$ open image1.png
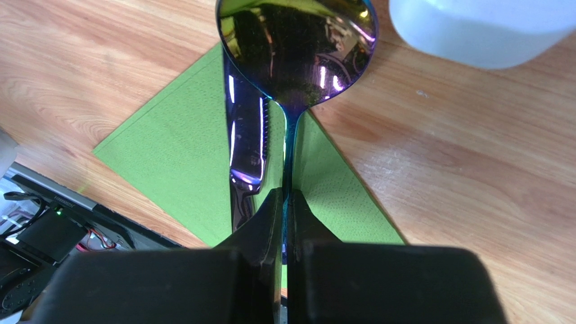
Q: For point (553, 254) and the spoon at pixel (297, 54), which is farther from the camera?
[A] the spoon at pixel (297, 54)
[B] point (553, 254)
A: B
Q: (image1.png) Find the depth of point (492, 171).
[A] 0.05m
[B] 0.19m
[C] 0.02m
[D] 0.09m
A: D
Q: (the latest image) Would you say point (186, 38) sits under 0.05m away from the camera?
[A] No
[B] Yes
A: A
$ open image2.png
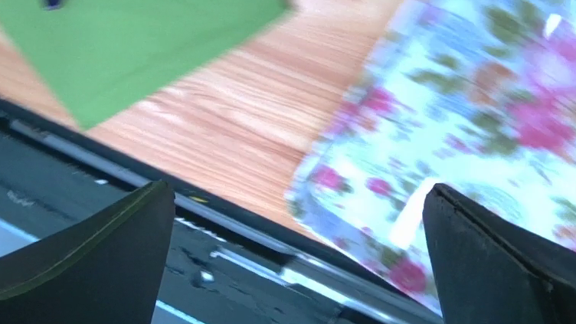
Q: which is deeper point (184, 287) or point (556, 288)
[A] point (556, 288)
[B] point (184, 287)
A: B
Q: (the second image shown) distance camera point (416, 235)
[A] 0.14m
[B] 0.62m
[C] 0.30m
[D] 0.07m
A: C
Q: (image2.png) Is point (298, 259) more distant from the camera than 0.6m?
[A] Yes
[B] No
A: B
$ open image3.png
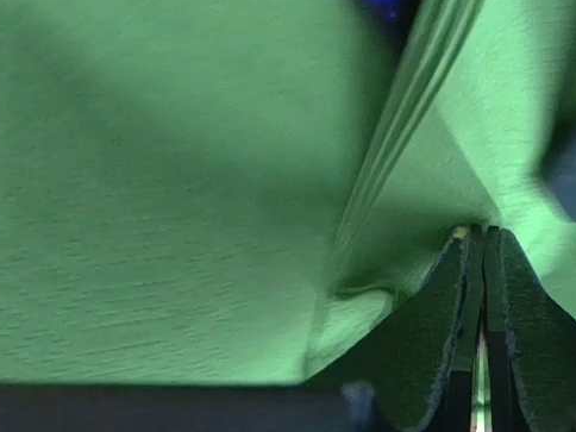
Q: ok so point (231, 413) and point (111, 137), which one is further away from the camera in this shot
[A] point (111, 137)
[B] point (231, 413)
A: A
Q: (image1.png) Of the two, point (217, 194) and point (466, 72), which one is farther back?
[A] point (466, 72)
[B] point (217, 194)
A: B
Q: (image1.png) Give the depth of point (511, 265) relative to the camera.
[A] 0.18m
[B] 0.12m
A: B
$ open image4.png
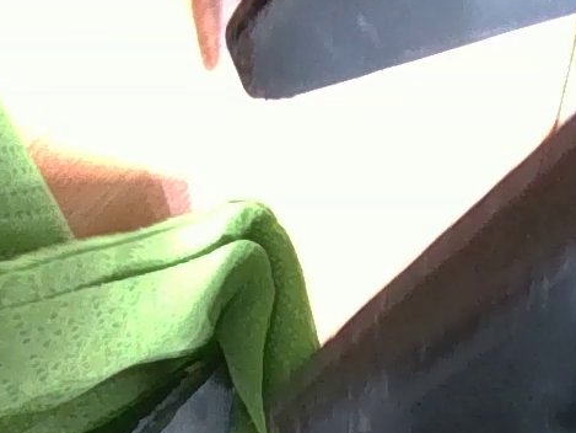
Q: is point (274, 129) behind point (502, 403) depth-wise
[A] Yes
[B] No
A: A
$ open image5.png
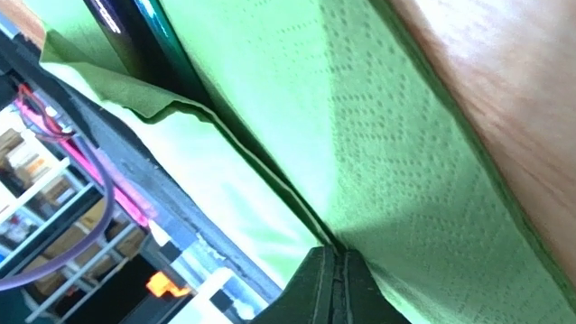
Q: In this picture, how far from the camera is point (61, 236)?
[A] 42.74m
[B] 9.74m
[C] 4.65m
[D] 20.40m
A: C
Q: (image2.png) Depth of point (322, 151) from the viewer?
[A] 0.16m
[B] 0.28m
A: B
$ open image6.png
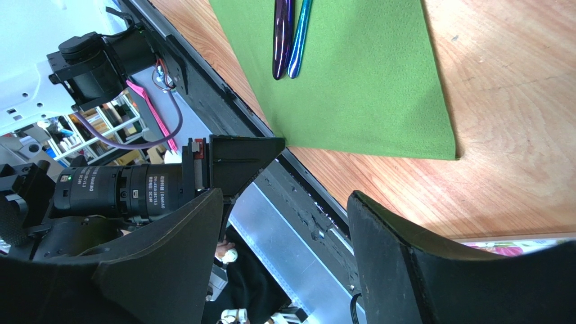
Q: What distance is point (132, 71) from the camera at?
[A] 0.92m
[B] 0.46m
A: B
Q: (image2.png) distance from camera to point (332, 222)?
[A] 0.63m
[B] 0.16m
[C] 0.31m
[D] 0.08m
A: C
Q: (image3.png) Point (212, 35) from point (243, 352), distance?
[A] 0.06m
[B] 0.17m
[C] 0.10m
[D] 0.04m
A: A
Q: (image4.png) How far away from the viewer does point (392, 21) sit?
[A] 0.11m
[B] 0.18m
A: A
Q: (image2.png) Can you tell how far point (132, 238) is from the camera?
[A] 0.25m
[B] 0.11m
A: B
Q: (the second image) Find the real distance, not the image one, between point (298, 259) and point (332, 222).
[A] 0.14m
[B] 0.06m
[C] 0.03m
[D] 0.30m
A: B
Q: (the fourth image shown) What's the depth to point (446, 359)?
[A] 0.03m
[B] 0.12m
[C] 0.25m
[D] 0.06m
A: D
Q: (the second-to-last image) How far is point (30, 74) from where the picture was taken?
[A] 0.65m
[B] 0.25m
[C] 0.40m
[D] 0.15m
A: C
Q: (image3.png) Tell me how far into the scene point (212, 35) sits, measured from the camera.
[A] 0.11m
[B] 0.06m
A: A
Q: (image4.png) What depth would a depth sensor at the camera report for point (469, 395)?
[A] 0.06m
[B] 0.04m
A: A
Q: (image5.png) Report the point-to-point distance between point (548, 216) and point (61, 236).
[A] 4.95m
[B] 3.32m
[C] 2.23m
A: A
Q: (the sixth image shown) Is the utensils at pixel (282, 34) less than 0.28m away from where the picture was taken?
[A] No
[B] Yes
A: B
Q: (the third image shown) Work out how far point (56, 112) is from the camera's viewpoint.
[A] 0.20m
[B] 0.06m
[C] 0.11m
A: C
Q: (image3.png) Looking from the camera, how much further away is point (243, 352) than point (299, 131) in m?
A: 0.02m
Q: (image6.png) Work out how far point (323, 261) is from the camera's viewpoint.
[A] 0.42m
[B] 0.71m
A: A
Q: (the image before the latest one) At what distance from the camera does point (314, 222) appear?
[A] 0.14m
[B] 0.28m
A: A
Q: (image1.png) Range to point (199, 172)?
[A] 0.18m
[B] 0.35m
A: A
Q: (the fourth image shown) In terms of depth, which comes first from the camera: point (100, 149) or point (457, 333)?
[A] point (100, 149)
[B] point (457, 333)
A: B
